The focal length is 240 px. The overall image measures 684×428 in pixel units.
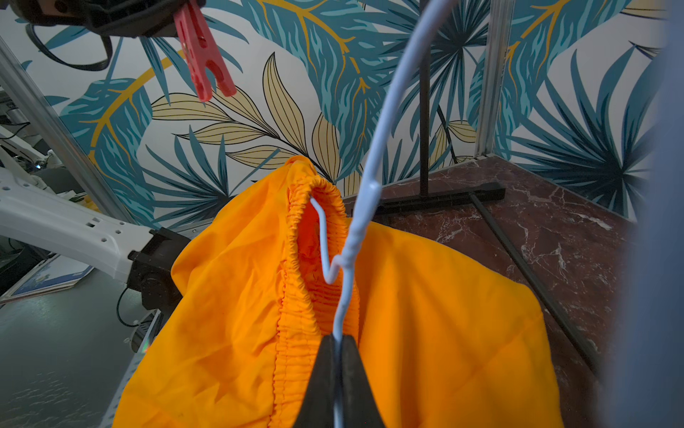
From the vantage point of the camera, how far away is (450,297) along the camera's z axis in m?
0.18

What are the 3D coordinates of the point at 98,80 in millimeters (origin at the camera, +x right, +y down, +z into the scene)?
(-493, -251, 497)

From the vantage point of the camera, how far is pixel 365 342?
145 millimetres

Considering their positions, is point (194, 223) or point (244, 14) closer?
point (244, 14)

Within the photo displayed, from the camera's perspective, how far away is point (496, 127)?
0.67 metres

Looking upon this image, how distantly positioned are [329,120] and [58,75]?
55.9 cm

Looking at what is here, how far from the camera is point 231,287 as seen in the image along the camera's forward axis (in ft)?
0.59

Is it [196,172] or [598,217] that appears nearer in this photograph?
[598,217]

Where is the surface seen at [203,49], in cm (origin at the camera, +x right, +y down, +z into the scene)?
(-8.1, -9.2, 14.7)

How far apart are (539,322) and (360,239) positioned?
180 millimetres

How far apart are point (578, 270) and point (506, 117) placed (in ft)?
1.38

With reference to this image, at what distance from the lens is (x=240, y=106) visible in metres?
0.56

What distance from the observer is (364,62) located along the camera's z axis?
0.56 meters

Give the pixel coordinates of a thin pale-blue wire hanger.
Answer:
(366, 207)

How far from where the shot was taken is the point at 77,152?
54.7cm

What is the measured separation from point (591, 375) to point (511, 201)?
0.31 m

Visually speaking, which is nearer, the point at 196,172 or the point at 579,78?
the point at 579,78

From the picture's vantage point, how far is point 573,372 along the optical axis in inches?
10.34
